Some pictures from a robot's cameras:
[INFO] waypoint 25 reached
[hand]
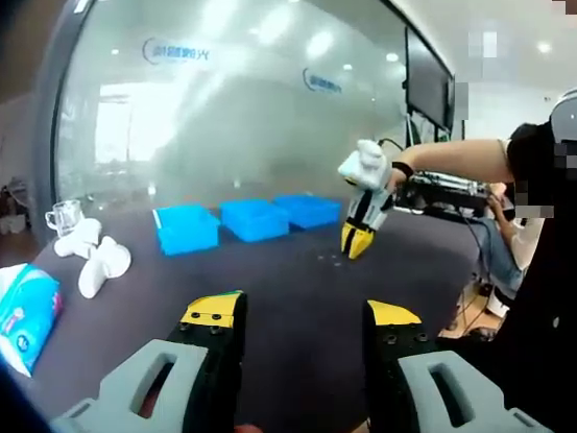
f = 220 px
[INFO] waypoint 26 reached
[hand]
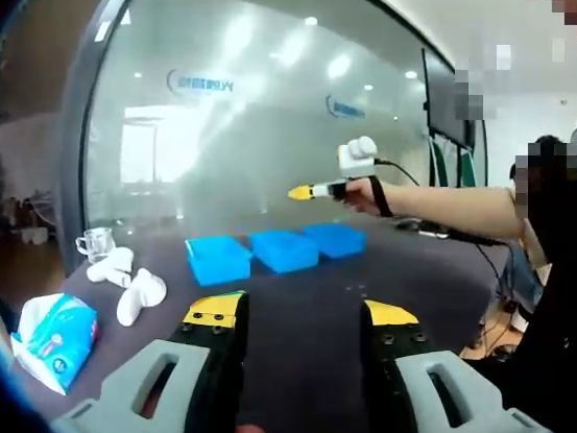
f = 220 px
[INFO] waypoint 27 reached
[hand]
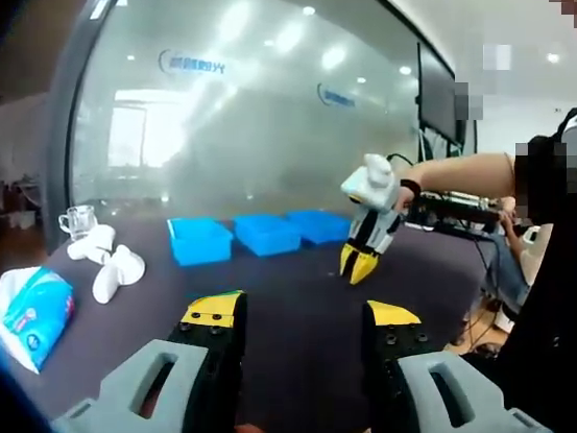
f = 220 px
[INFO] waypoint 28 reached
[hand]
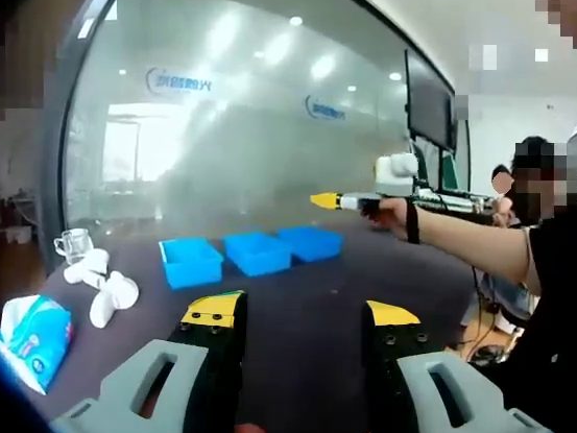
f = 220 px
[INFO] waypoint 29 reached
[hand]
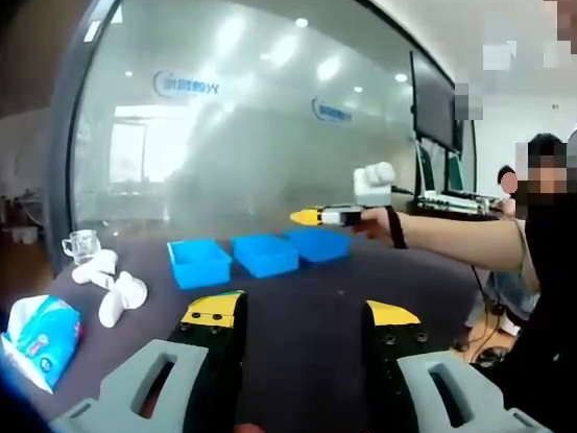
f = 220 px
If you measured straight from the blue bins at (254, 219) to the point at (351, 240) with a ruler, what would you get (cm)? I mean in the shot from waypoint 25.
20.1 cm

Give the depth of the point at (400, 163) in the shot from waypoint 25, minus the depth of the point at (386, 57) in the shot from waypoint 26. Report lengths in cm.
-60.8 cm

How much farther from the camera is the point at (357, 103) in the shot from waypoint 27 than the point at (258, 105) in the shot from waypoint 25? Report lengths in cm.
20.7 cm

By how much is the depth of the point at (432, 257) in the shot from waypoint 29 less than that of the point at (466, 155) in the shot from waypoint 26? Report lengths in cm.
33.9 cm

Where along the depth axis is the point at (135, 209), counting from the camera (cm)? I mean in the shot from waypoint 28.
58.5 cm

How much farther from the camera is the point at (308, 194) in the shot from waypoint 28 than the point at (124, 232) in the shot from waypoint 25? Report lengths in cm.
44.1 cm

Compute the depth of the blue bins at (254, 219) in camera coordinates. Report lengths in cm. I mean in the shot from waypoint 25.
45.8 cm

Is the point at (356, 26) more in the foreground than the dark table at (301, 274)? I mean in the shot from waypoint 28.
no

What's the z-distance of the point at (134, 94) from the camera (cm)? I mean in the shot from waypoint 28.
51.2 cm

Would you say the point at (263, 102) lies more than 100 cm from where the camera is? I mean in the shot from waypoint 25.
no

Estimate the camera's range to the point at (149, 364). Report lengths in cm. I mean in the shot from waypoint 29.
5.3 cm

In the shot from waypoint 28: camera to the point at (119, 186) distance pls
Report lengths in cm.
54.7 cm

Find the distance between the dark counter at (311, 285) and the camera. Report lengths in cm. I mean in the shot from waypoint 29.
46.9 cm

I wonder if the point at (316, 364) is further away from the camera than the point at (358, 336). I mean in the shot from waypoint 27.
no

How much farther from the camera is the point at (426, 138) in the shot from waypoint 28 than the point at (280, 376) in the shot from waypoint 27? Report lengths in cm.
55.1 cm

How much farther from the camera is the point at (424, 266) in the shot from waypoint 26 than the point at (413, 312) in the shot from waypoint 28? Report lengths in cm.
17.6 cm

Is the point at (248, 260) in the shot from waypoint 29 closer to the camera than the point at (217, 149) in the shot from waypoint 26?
yes

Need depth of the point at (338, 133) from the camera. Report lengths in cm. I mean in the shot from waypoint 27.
91.4 cm

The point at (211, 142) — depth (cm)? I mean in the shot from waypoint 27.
67.3 cm

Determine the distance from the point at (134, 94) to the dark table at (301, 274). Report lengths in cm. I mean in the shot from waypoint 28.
76.0 cm

